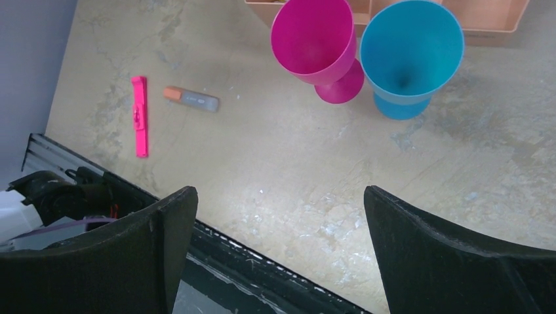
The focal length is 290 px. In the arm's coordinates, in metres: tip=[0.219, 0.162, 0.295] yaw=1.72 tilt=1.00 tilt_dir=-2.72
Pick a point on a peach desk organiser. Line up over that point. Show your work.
Peach desk organiser: at (489, 17)
Spot straight below the gripper: (356, 180)
Error right in the image ≈ 0.169 m
Error up in the image ≈ 0.207 m
Image right, in the arm's axes = (cos(yaw), sin(yaw)) = (cos(1.72), sin(1.72)) = (-0.149, 0.989)
Image up, in the arm's axes = (-sin(yaw), cos(yaw)) = (-0.989, -0.149)
Move = error right × image right + error up × image up = 0.169 × (-0.149, 0.989) + 0.207 × (-0.989, -0.149) = (-0.230, 0.136) m
New position = tip + move = (0.219, 0.162) + (-0.230, 0.136) = (-0.011, 0.298) m
Length of the move = √((-0.230)² + 0.136²) = 0.267 m
Lined up before moving (within 0.02 m)? 0.267 ≥ 0.02, so no
